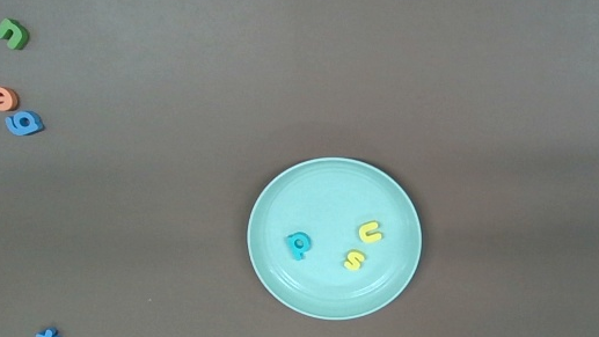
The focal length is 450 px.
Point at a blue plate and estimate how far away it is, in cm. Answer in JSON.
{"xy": [329, 272], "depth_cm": 54.3}
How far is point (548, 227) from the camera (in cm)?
52.2
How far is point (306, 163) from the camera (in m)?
0.478
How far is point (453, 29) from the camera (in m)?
0.459
